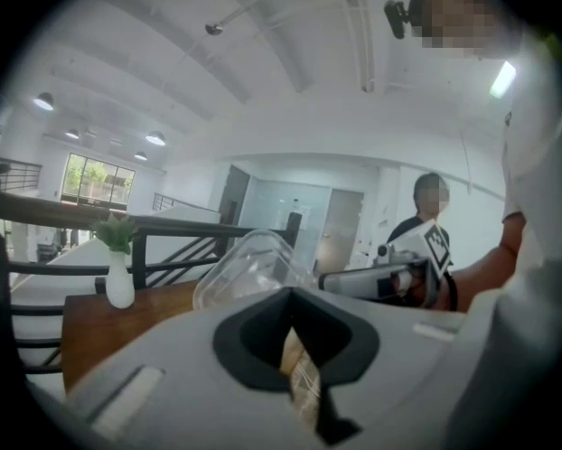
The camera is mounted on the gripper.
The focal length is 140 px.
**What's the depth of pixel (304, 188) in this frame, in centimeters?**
409.6 centimeters

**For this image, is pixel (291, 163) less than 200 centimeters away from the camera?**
no

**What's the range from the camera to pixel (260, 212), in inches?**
184.1 inches

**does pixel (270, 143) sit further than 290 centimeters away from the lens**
no

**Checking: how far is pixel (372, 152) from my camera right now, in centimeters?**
148.1 centimeters

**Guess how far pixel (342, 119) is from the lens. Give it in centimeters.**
168.5 centimeters

